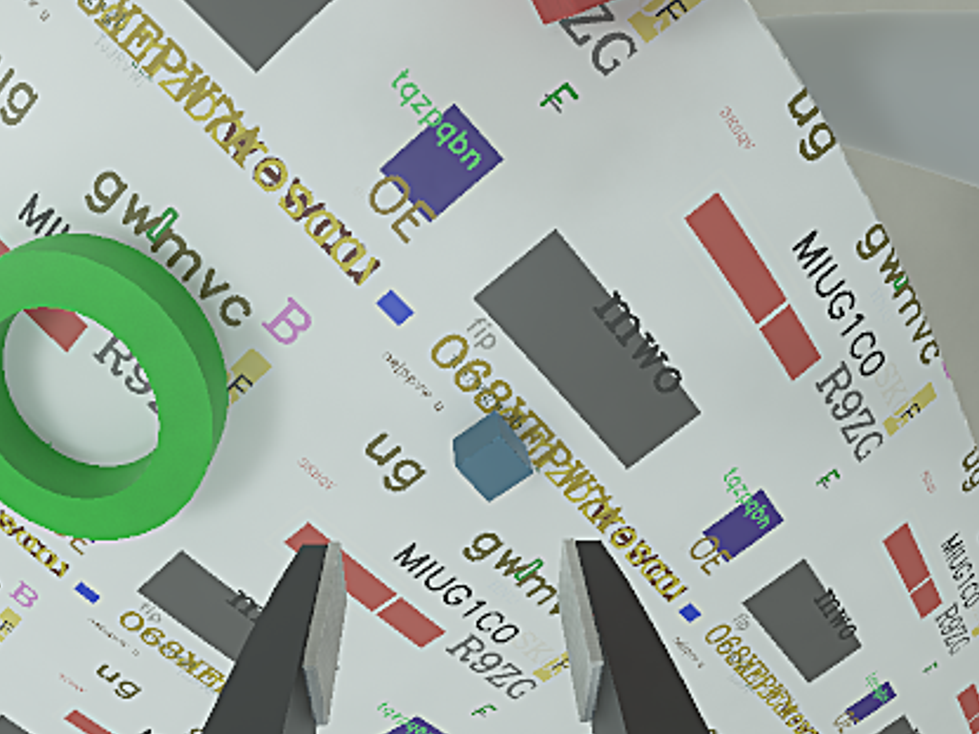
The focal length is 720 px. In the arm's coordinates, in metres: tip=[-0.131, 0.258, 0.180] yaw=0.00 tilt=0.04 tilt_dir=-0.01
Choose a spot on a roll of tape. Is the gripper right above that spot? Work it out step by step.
Roll of tape: pixel (142, 324)
Spot straight below the gripper: (434, 319)
Offset right in the picture ≈ -0.094 m
Offset up in the picture ≈ 0.011 m
Picture right, in the arm's axes = (cos(yaw), sin(yaw)) = (cos(0.00), sin(0.00)) = (1.000, 0.000)
Picture up, in the arm's axes = (-sin(yaw), cos(yaw)) = (0.000, 1.000)
Move = offset right · picture right + offset up · picture up = -0.094 · (1.000, 0.000) + 0.011 · (0.000, 1.000) = (-0.094, 0.011) m
Goal = tip + move = (-0.131, 0.258) + (-0.094, 0.011) = (-0.225, 0.269) m
Length of the move = √((-0.094)² + 0.011²) = 0.095 m
Lined up (within 0.02 m)? 0.095 ≥ 0.02, so no
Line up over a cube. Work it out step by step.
Cube: pixel (491, 456)
Spot straight below the gripper: (434, 319)
Offset right in the picture ≈ 0.019 m
Offset up in the picture ≈ -0.044 m
Picture right, in the arm's axes = (cos(yaw), sin(yaw)) = (cos(0.00), sin(0.00)) = (1.000, 0.000)
Picture up, in the arm's axes = (-sin(yaw), cos(yaw)) = (0.000, 1.000)
Move = offset right · picture right + offset up · picture up = 0.019 · (1.000, 0.000) + (-0.044) · (0.000, 1.000) = (0.019, -0.044) m
Goal = tip + move = (-0.131, 0.258) + (0.019, -0.044) = (-0.112, 0.214) m
Length of the move = √(0.019² + (-0.044)²) = 0.048 m
Lined up before the move (within 0.02 m)? 0.048 ≥ 0.02, so no
